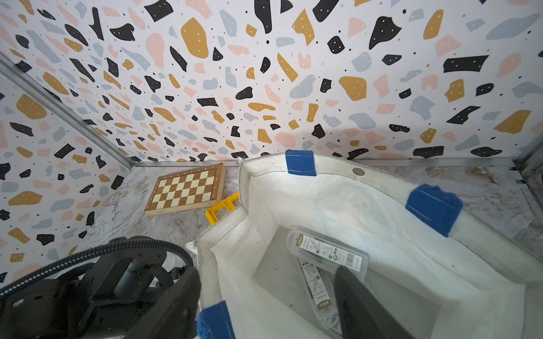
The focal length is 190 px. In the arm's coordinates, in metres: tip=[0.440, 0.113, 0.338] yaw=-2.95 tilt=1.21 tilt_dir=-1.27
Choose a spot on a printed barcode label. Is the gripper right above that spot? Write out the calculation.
Printed barcode label: at (327, 251)
Where the gripper would land: (320, 327)
Offset right in the image ≈ 0.033 m
Offset up in the image ≈ 0.096 m
Image right, in the arm's axes = (cos(yaw), sin(yaw)) = (cos(-2.95), sin(-2.95)) = (-0.982, -0.190)
Image up, in the arm's axes = (-sin(yaw), cos(yaw)) = (0.190, -0.982)
Move = offset right · image right + offset up · image up = 0.033 · (-0.982, -0.190) + 0.096 · (0.190, -0.982) = (-0.014, -0.101) m
Target = tip + move = (0.440, 0.113) + (-0.014, -0.101) = (0.426, 0.012) m
Distance to move = √((-0.014)² + (-0.101)²) = 0.102 m
Lined up (within 0.02 m)? 0.102 ≥ 0.02, so no
